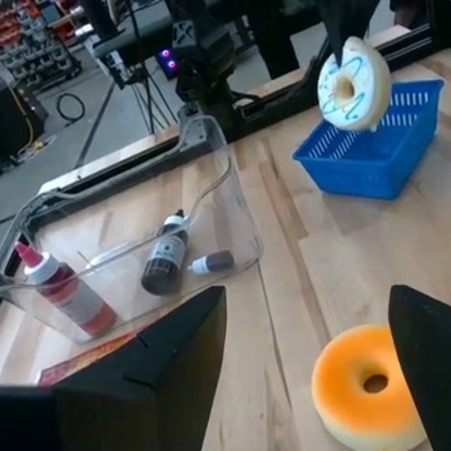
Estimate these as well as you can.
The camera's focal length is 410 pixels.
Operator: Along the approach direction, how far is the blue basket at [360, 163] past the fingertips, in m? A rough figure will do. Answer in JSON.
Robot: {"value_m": 0.29}
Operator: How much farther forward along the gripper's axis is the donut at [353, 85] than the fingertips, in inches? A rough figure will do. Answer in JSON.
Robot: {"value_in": 12}
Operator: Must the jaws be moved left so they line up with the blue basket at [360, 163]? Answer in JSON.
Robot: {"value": false}
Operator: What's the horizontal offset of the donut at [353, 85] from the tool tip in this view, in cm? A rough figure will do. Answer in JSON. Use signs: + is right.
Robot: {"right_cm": 6}
